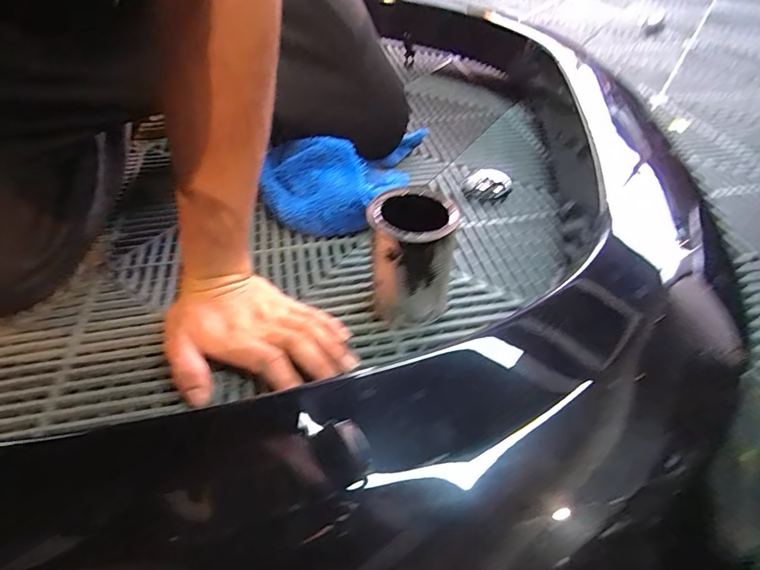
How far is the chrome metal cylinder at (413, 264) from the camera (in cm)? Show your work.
Opposite edges: (412, 186), (412, 325)
Actual size ≈ 12.2 cm
Apparent size = 325 - 186 = 139 px
Focal length ≈ 450 px
Distance = focal length * actual size / apparent size = 450 * 12.2 / 139 = 39.5 cm
